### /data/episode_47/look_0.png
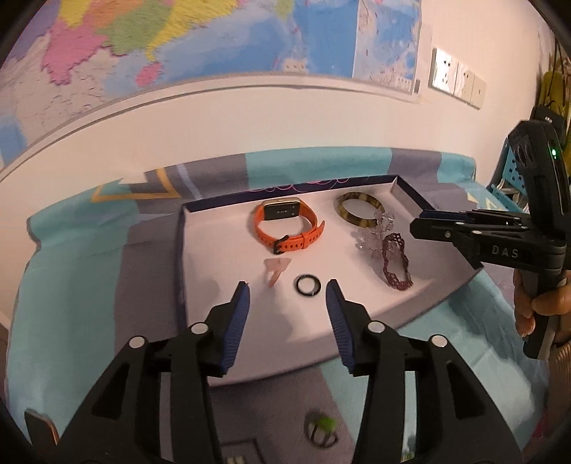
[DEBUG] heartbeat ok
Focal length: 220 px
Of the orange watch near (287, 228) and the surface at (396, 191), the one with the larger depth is the surface at (396, 191).
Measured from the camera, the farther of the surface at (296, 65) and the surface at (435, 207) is the surface at (435, 207).
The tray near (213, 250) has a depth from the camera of 0.212 m.
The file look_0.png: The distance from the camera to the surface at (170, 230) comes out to 0.228 m.
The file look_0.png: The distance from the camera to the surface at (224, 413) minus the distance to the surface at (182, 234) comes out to -0.090 m.
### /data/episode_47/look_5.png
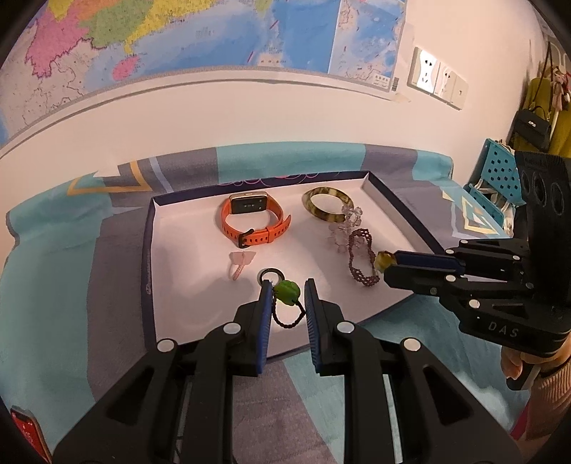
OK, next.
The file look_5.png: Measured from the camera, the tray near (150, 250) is 0.171 m away.
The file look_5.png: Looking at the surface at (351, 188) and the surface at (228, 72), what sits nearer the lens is the surface at (228, 72).
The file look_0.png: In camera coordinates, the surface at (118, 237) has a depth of 0.220 m.
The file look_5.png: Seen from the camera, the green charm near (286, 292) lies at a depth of 0.128 m.
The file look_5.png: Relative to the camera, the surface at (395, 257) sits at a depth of 0.151 m.
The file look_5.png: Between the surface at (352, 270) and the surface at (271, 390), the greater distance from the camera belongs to the surface at (352, 270).
